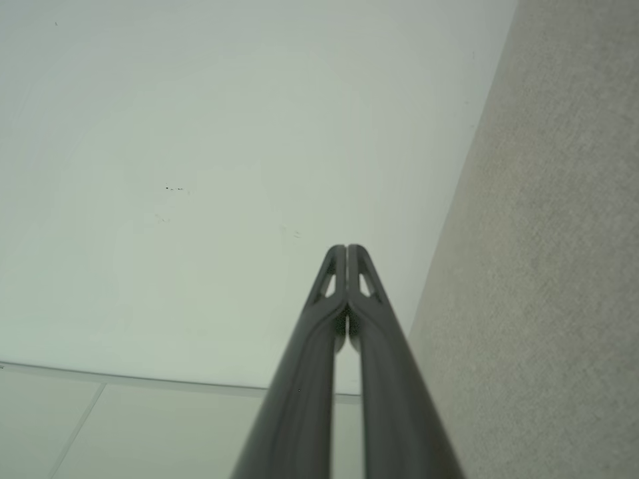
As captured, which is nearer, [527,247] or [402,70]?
[527,247]

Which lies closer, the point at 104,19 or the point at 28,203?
the point at 104,19

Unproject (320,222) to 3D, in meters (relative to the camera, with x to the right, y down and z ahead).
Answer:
(0.003, -0.038, 0.697)

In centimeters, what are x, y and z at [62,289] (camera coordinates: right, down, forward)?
(-66.4, 13.0, 87.4)

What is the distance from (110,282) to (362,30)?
2.681ft

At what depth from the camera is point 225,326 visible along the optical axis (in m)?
0.907

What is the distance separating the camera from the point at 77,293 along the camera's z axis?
88.0 cm

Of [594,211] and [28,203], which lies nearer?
[594,211]

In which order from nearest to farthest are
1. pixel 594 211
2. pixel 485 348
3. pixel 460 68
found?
pixel 594 211 < pixel 485 348 < pixel 460 68

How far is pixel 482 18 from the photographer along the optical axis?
446 millimetres

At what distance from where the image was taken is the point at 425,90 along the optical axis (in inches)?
20.34

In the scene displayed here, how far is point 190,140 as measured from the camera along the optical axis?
623 mm

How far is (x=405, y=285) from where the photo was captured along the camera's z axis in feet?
2.558

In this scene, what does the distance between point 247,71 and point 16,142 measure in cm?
49.8

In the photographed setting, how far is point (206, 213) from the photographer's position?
2.350ft

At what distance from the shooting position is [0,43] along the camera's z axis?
1.809 feet

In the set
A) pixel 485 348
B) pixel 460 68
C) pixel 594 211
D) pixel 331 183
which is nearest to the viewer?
pixel 594 211

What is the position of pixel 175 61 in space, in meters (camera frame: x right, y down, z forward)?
(-0.237, -0.294, 0.544)

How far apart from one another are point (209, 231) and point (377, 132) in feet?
1.383

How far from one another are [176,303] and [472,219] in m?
0.776

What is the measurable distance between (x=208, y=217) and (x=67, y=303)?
20.30 inches

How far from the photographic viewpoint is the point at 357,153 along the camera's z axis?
0.596m

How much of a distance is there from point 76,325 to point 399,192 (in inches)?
37.73
